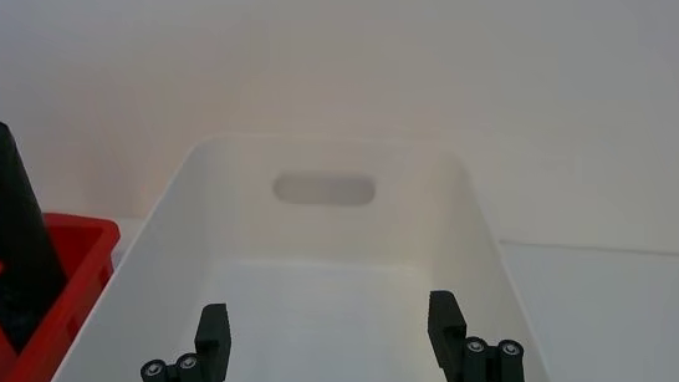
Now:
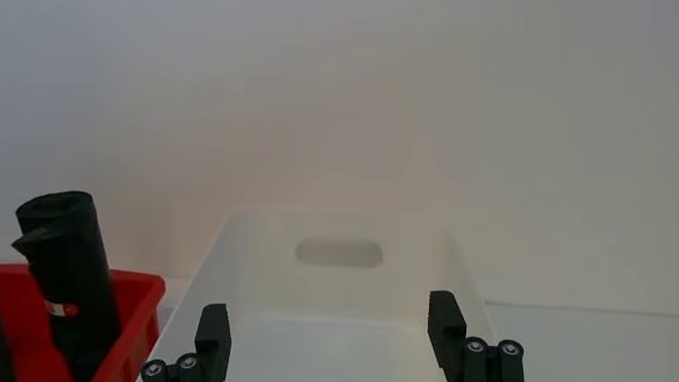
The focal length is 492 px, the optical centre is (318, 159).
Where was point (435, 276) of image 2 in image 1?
[439, 215]
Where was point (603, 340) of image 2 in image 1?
[623, 281]
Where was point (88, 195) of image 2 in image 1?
[4, 126]
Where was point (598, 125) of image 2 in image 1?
[642, 32]
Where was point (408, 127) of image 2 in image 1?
[410, 37]
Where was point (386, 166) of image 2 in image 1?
[382, 85]
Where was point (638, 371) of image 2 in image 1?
[663, 316]
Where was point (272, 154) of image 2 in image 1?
[246, 73]
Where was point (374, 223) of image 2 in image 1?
[368, 154]
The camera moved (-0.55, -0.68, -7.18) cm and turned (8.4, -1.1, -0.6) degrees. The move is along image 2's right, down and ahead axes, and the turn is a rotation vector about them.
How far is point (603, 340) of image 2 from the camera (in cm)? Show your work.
Match in image 1: (623, 281)
Lens distortion: small
Corrected for the turn = (623, 281) rotated by (-8.4, 1.1, 0.6) degrees = (650, 367)
Disparity in x = 650 − 603 = 47 px
Pixels from centre = 650 − 318 = 332 px
Depth = (focal length × move right − pixels from centre × move ahead) ÷ disparity = (492 × (-0.55) − 332 × (-7.18)) ÷ 47 = (-270.6 − (-2383.76)) ÷ 47 = 2113.16 ÷ 47 = 45.0 cm
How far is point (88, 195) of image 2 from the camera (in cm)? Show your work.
Match in image 1: (4, 126)
Lens distortion: small
Corrected for the turn = (4, 126) rotated by (-8.4, 1.1, 0.6) degrees = (17, 195)
Disparity in x = 17 − 88 = -71 px
Pixels from centre = 17 − 318 = -301 px
Depth = (focal length × move right − pixels from centre × move ahead) ÷ disparity = (492 × (-0.55) − (-301) × (-7.18)) ÷ (-71) = (-270.6 − 2161.18) ÷ (-71) = -2431.78 ÷ (-71) = 34.3 cm
